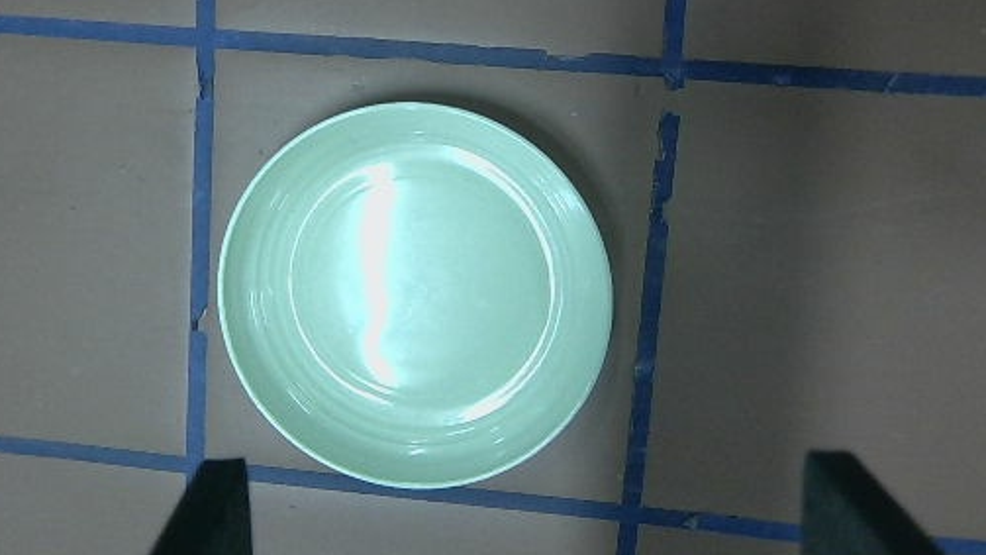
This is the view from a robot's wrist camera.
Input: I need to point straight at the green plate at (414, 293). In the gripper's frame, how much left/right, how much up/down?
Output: 3.1 cm to the left, 5.3 cm down
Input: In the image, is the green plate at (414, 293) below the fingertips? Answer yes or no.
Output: No
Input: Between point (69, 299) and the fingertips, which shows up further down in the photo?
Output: The fingertips
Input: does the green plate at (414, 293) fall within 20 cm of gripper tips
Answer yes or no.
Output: No
